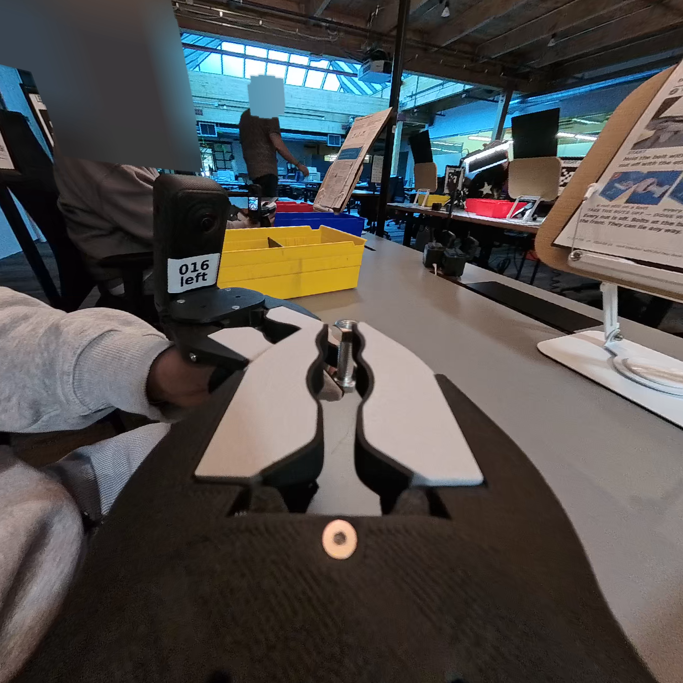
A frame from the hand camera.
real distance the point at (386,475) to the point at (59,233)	1.222 m
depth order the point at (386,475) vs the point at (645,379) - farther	the point at (645,379)
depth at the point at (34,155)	0.794 m
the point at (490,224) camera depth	1.904 m
